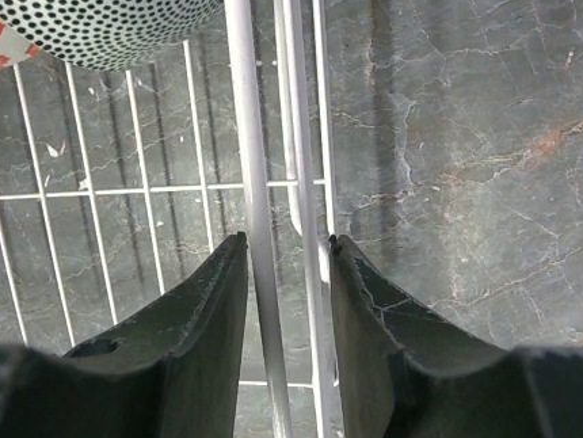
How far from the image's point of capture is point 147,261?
293 millimetres

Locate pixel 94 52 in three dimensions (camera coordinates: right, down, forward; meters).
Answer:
(-0.055, -0.046, 0.144)

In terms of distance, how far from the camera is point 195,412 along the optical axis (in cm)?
6.8

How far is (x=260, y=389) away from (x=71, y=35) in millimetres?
227

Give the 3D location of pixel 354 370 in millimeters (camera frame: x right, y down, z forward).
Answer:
(11, 26, 92)

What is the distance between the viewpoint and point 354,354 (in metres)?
0.092

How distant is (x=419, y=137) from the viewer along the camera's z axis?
9.60 inches

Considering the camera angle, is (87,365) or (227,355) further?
(227,355)

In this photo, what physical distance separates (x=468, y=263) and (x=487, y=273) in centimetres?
1.0

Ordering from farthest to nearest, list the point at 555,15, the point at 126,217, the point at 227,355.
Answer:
the point at 126,217, the point at 555,15, the point at 227,355

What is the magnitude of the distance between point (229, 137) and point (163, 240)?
0.070 meters

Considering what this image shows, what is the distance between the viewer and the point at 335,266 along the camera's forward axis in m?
0.123

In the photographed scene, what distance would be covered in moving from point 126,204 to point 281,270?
0.091 m

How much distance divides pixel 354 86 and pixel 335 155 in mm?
34

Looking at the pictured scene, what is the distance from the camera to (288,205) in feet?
0.875

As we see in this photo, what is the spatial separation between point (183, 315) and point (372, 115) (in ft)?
0.581

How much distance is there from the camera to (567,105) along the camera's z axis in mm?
227

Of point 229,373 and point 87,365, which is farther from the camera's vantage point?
point 229,373

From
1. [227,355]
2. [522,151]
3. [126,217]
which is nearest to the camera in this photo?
[227,355]

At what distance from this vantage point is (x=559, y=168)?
23.6 centimetres

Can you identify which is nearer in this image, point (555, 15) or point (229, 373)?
point (229, 373)

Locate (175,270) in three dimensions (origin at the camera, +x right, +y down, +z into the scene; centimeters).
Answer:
(-6.3, 2.8, 29.1)

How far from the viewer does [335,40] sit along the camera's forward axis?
0.779 feet
